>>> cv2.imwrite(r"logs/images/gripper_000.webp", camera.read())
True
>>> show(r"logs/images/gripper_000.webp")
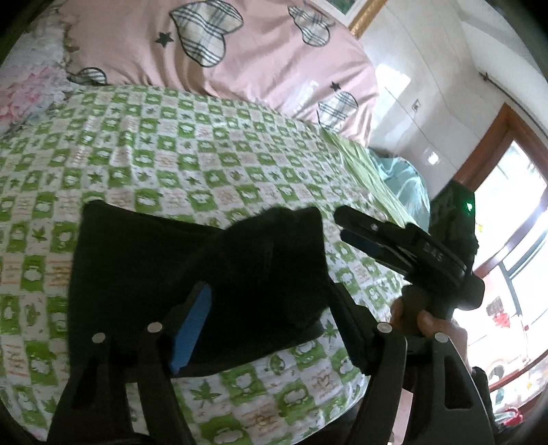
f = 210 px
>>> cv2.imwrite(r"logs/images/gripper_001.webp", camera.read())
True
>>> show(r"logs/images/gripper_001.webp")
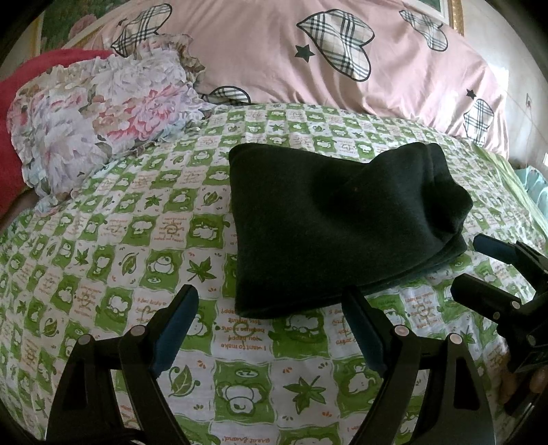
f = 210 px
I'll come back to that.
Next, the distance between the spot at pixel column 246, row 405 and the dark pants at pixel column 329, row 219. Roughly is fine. 0.14 meters.
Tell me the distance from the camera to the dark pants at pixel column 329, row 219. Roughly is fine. 0.14 meters.
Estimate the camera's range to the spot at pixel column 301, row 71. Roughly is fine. 0.37 meters.
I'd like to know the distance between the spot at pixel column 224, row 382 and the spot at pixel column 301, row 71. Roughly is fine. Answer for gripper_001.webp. 0.53 meters.
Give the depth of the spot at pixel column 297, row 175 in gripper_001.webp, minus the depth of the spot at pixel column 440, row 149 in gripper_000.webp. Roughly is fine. -1.10 meters.
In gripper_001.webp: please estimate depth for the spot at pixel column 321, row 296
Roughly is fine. 0.12 meters.
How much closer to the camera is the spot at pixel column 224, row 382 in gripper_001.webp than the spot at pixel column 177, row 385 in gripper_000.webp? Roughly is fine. 0.03 meters.
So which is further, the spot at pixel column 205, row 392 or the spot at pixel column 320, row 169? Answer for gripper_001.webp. The spot at pixel column 320, row 169.
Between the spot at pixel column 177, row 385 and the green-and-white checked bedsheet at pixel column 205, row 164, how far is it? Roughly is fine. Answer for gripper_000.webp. 0.33 meters.
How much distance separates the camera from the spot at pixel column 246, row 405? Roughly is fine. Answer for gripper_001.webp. 0.10 meters.
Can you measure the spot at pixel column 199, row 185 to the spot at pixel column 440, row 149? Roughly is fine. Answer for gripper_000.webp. 1.93 meters.
